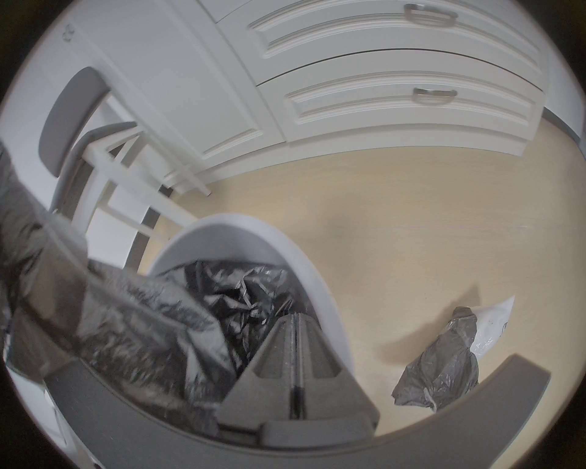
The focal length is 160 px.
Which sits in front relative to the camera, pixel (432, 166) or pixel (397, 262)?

pixel (397, 262)

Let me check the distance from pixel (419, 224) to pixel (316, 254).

approximately 226 millimeters

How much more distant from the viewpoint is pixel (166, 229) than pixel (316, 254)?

approximately 387 millimeters

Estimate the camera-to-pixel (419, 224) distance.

approximately 268 millimeters

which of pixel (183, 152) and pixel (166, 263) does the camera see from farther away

pixel (183, 152)

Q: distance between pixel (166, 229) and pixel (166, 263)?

approximately 806 millimeters

